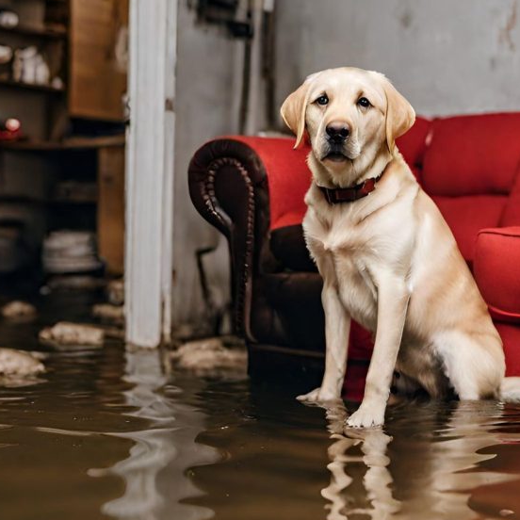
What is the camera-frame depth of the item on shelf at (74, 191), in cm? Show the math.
Edges: (51, 193), (98, 195)
Actual size across the view ≈ 35.9 cm
Apparent size = √((98 - 51)² + (195 - 193)²) = 47 px
Focal length ≈ 760 px
Distance from the camera = focal length × actual size / apparent size = 760 × 35.9 / 47 = 580.5 cm
